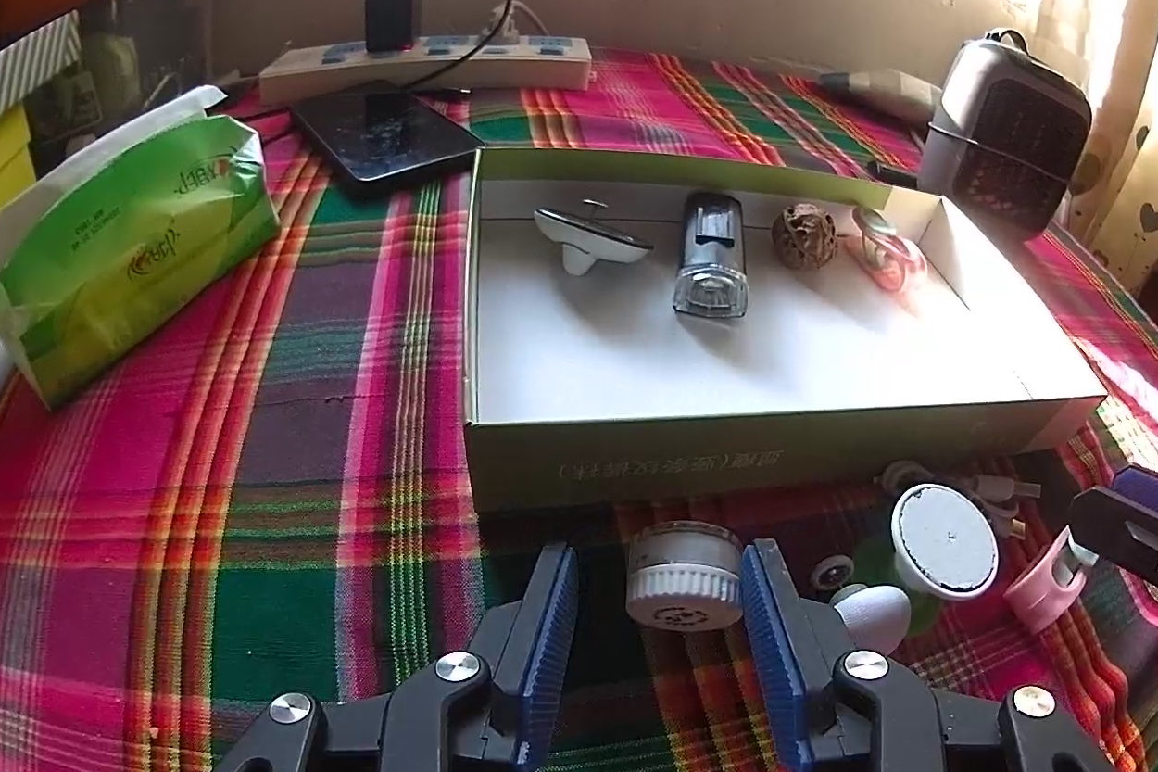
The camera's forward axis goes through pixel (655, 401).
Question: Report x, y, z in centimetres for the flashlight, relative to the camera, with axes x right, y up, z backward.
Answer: (1.9, 5.8, -20.4)

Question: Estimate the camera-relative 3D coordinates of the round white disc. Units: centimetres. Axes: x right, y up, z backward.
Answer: (7.1, -3.5, -12.6)

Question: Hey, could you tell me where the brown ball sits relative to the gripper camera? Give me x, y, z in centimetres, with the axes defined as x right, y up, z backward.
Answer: (6.3, 7.6, -23.3)

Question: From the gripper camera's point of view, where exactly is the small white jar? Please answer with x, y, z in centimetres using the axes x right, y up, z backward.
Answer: (0.6, -3.6, -11.6)

